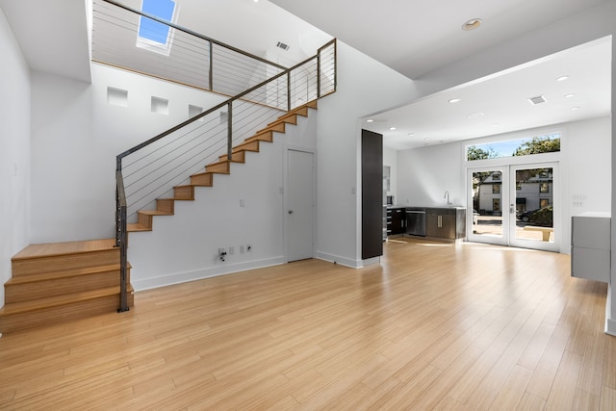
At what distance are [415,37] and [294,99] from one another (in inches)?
182

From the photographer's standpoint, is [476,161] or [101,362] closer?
[101,362]

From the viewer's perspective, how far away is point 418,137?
21.9 feet

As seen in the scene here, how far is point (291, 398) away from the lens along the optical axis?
1.55 m

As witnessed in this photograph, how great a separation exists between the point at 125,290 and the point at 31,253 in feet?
3.61

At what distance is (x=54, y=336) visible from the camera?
7.39 feet

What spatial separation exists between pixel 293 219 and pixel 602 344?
3871 millimetres

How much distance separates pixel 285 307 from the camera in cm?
286

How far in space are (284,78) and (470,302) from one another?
565cm

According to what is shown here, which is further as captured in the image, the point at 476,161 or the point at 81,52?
the point at 476,161

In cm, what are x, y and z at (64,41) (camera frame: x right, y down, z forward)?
(-248, -167, 277)

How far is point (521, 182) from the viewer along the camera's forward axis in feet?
20.6

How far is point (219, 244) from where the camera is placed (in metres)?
4.03

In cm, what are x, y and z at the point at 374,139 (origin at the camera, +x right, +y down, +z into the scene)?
(119, -118, 484)

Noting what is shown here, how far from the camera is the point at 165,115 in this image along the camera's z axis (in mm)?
4281

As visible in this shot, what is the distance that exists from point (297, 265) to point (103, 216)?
296 cm

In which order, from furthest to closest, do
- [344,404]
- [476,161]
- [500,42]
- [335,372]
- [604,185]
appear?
[476,161] → [604,185] → [500,42] → [335,372] → [344,404]

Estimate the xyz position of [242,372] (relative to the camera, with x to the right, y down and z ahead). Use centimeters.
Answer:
(-43, 109, 179)

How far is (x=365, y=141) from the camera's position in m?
4.64

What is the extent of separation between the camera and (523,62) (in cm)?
261

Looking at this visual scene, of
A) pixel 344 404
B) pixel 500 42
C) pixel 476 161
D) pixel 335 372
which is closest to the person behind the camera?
pixel 344 404

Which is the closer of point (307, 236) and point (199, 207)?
point (199, 207)

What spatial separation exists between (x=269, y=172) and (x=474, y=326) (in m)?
3.44
